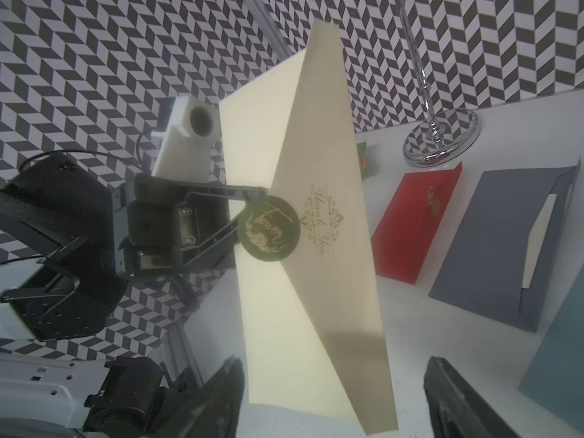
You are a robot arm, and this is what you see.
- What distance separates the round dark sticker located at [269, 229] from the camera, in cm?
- approx. 12.6 centimeters
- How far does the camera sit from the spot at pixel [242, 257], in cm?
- approx. 18.5 centimeters
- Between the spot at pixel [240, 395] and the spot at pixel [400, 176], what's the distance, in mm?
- approx. 476 millimeters
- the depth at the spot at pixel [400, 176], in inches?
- approx. 18.7 inches
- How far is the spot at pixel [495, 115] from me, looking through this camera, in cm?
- approx. 41.3 centimeters
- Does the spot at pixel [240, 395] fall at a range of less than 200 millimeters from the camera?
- yes
